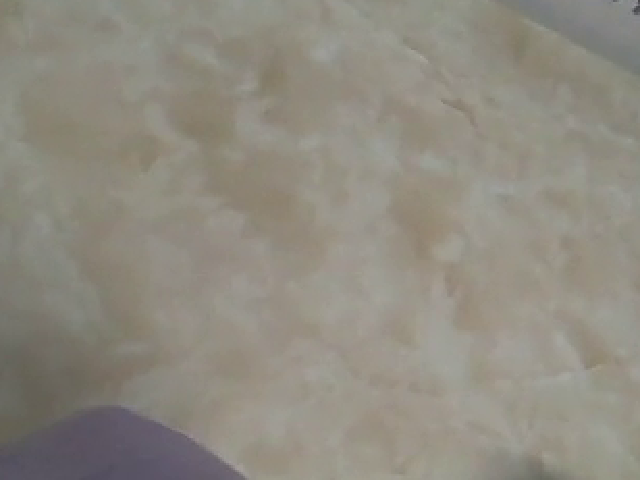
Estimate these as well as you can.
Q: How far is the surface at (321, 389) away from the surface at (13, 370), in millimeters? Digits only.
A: 141
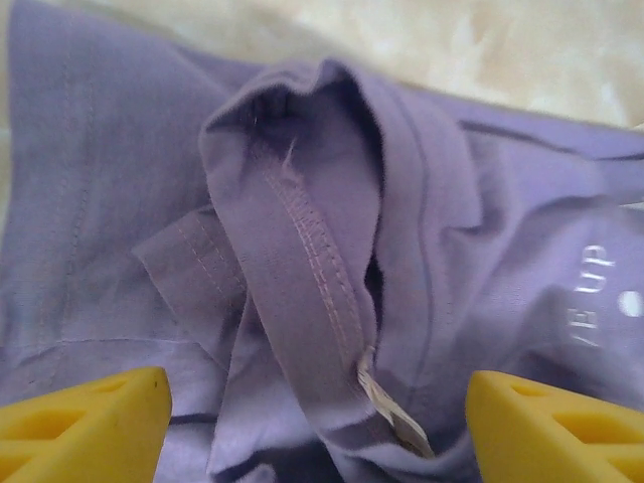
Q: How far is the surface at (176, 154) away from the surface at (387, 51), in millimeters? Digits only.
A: 96
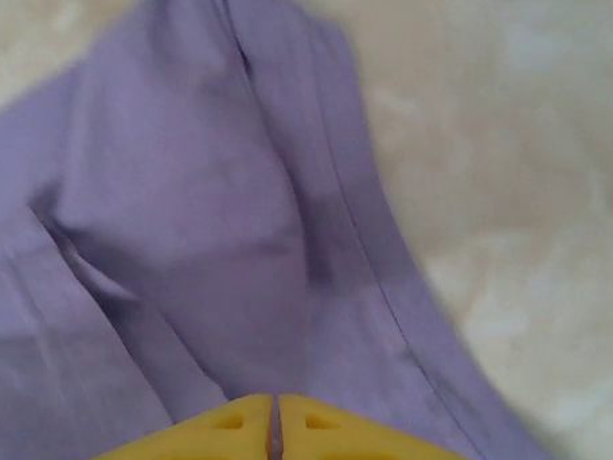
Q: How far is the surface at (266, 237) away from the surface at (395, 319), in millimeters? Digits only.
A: 56
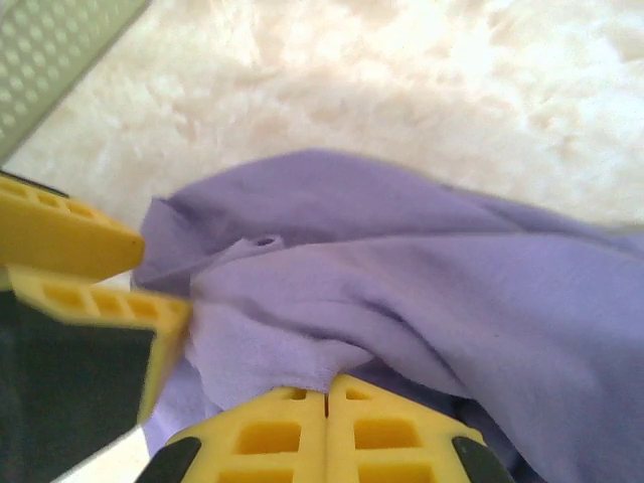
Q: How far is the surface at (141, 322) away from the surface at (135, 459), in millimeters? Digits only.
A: 172
